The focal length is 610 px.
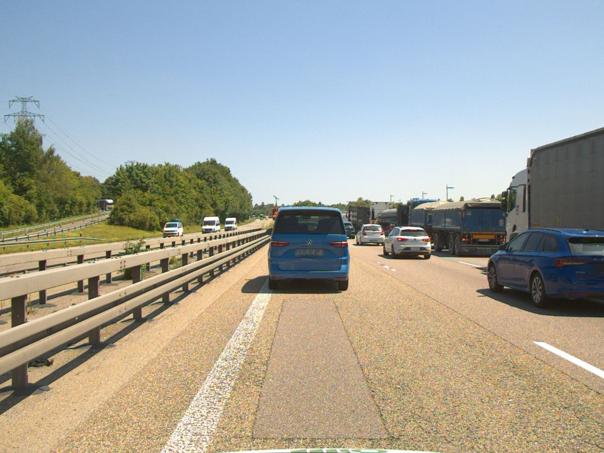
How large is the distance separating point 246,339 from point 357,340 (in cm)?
147

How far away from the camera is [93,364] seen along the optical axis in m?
6.75

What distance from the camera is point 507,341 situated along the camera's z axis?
807 cm

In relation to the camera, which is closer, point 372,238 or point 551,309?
point 551,309

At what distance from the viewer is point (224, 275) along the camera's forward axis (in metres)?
18.1

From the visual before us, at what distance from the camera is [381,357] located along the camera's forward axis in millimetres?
6979

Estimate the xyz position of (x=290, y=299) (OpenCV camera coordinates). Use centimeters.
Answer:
(-24, 142, 1251)

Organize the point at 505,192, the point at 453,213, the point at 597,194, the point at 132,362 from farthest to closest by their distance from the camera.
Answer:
the point at 453,213 > the point at 505,192 > the point at 597,194 > the point at 132,362

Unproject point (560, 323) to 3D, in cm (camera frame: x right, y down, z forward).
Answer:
(407, 145, 957)

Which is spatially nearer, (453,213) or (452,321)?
(452,321)

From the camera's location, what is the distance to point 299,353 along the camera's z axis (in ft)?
23.7

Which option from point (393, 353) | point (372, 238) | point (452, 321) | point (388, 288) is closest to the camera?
point (393, 353)

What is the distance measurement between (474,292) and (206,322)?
6.97 metres

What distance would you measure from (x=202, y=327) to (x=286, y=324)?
124cm

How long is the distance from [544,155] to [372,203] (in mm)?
50761

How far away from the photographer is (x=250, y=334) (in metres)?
8.38

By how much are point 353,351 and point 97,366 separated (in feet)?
9.56

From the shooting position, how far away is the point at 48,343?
17.2ft

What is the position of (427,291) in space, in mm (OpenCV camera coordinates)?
(2884, 1420, 13938)

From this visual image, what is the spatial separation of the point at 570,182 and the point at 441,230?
1910 cm

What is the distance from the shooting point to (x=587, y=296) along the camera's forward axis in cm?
1039

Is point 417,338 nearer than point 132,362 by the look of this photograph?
No

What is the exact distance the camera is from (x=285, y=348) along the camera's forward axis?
737 centimetres
